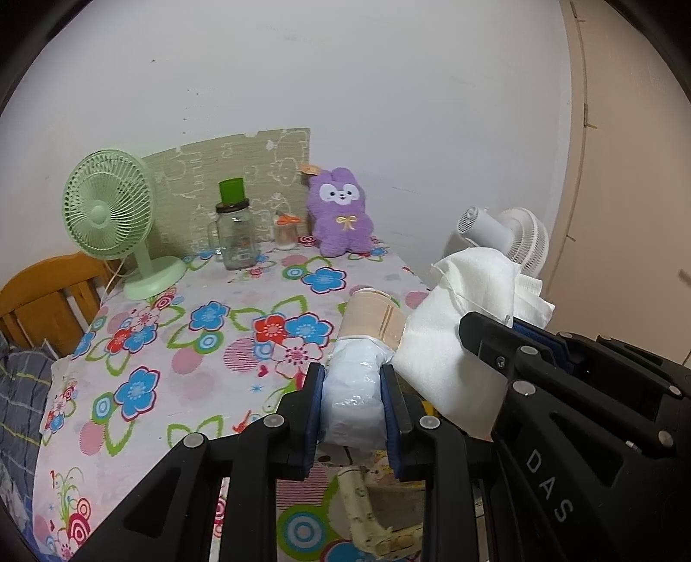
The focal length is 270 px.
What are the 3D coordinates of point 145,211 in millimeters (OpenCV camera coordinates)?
(-365, -164, 356)

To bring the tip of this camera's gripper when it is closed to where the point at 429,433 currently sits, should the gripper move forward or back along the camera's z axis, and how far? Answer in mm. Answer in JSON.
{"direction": "back", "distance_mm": 61}

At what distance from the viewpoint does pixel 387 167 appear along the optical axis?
2.125 feet

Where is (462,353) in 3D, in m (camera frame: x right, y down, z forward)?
(0.057, 0.026, 0.123)

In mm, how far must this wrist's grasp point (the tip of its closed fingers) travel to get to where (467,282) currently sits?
78

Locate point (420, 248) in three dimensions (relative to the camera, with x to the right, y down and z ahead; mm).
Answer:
(234, -174, 827)

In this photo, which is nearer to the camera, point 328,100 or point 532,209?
point 328,100

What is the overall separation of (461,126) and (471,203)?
266 mm

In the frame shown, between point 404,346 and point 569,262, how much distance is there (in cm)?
119.3

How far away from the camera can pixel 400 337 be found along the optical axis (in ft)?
0.442

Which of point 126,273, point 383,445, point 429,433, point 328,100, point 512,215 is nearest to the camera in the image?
point 429,433

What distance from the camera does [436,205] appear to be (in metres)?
0.753

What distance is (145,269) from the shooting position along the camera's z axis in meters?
0.471

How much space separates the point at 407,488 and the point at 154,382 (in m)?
0.339

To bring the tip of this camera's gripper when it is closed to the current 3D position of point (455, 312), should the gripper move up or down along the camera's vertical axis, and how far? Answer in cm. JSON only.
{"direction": "up", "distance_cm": 2.9}

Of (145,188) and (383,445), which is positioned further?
(145,188)

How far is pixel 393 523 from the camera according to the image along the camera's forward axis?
0.166 m

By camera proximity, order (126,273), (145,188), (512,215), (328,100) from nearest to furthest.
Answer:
(145,188), (328,100), (126,273), (512,215)

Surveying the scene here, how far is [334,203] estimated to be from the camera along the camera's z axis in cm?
55.6

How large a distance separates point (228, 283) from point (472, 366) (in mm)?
485

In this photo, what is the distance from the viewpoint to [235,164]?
0.533 meters

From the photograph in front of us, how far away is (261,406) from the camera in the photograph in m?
0.277

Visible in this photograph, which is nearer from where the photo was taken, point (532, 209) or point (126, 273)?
point (126, 273)

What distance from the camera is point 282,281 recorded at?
0.495 metres

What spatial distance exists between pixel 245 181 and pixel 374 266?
0.376 metres

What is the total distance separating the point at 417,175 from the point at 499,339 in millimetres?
707

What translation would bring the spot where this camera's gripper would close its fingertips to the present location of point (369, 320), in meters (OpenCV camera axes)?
(0.011, -0.026, 0.001)
